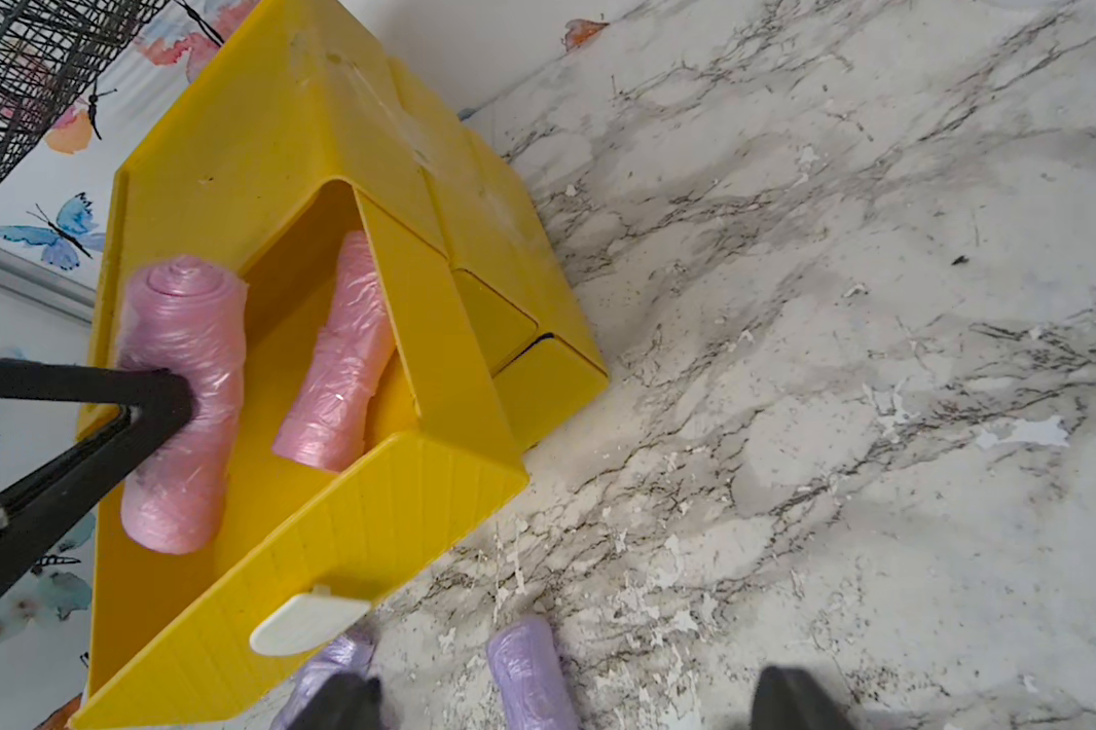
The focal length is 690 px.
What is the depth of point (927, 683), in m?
0.288
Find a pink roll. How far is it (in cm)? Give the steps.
Location: (182, 298)
Edges: (168, 552), (188, 256)
Size in pixels = √((188 − 168)² + (552 − 256)²) = 297 px
Real size ≈ 10.6 cm
Depth = focal length × real size ÷ size in pixels = 690 × 10.6 ÷ 297 = 24.6 cm
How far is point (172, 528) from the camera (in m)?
0.254
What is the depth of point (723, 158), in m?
0.458
